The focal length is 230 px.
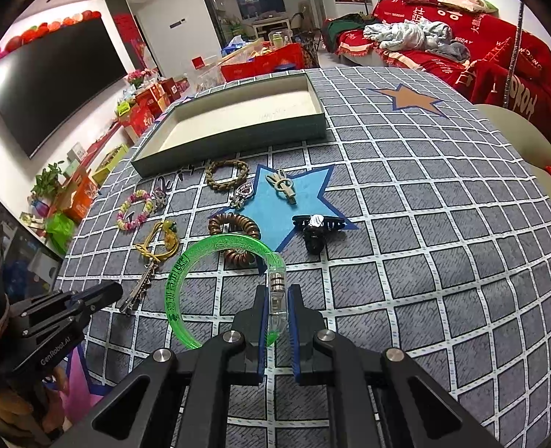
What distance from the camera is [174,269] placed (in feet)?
0.42

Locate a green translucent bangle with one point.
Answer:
(183, 275)

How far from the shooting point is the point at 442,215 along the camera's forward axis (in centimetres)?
17.0

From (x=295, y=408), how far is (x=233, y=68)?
99.1cm

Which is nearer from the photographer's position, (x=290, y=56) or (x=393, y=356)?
(x=393, y=356)

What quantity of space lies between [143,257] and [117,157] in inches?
73.26

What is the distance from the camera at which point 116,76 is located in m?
1.81

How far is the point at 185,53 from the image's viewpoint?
337.4 centimetres

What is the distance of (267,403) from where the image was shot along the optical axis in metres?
0.11

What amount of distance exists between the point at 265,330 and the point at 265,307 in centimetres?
1.7

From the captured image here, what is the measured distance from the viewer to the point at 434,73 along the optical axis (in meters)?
0.74

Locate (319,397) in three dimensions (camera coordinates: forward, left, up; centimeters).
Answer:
(11.1, -2.8, -11.0)

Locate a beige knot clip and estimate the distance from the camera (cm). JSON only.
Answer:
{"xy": [282, 187], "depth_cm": 22.6}

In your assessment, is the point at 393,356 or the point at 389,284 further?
the point at 389,284

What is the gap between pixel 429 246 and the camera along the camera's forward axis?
15.5cm

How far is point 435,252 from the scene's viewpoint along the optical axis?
15.1cm

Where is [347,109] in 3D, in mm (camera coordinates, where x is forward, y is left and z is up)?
(314, -113, 183)

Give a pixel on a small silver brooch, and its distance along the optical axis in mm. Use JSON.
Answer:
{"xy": [244, 196], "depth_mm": 227}

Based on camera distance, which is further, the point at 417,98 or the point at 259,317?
the point at 417,98

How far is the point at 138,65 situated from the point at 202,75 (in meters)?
3.04
